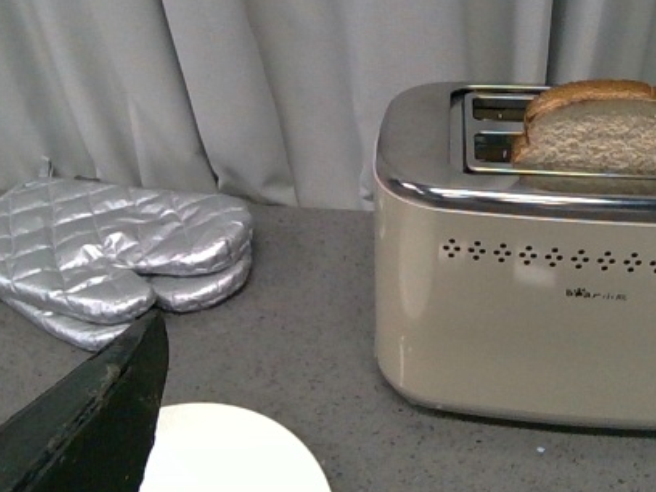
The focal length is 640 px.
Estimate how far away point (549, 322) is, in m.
0.356
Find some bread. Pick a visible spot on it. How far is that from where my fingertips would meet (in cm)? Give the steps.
Where the fingertips would meet: at (416, 328), depth ≈ 10.0 cm
Bread: at (602, 127), depth ≈ 33.4 cm
Forward = object depth − fingertip depth = 33.4 − 10.0 = 23.4 cm
Right of the fingertips ≈ 11.5 cm
Down from the fingertips ≈ -5.2 cm
Total distance = √(forward² + right² + down²) = √(23.4² + 11.5² + (-5.2)²) = 26.6 cm
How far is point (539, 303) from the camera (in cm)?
35.0
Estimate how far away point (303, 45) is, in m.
0.587
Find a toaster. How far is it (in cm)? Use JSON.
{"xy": [545, 296], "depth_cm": 34.7}
